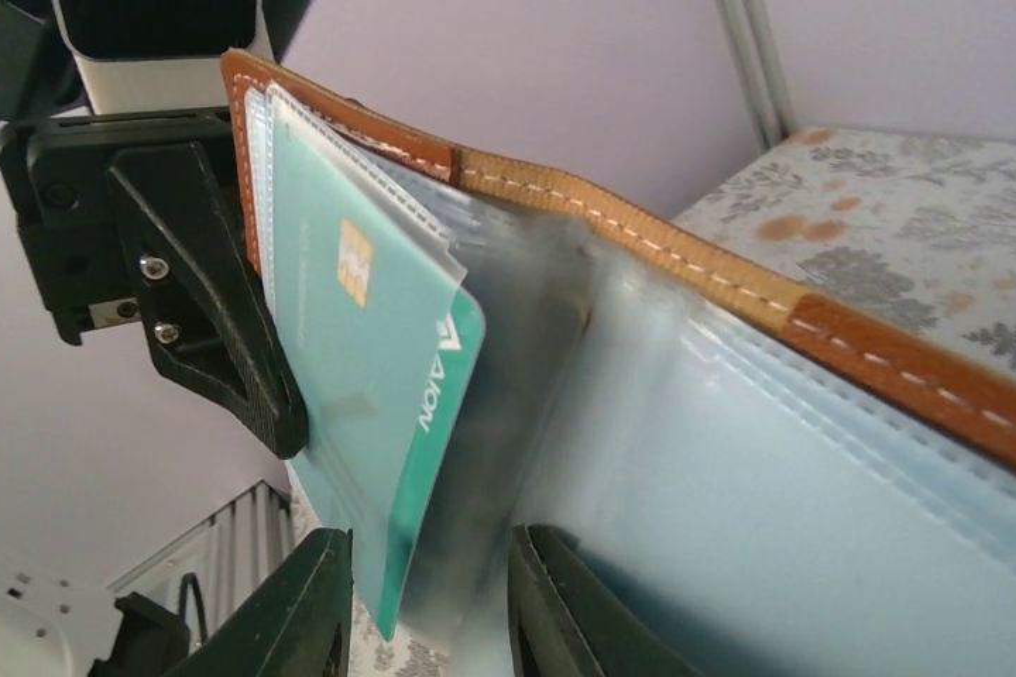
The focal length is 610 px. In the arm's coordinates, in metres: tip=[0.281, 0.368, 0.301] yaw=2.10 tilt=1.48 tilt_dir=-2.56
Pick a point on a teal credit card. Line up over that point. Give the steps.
Teal credit card: pixel (390, 381)
Going straight down, the gripper lands at: (438, 559)
Offset right in the picture ≈ 0.009 m (as if seen from straight overhead; perspective puts the point's pixel left of the landing spot)
Offset up in the picture ≈ 0.007 m
Picture right, in the arm's axes = (cos(yaw), sin(yaw)) = (cos(2.10), sin(2.10)) = (-0.505, 0.863)
Picture up, in the arm's axes = (-sin(yaw), cos(yaw)) = (-0.863, -0.505)
Move = offset right · picture right + offset up · picture up = 0.009 · (-0.505, 0.863) + 0.007 · (-0.863, -0.505) = (-0.011, 0.004) m
New position = tip + move = (0.281, 0.368) + (-0.011, 0.004) = (0.270, 0.372) m
Length of the move = √((-0.011)² + 0.004²) = 0.012 m
Lined up before moving (within 0.02 m)? 0.012 < 0.02, so yes
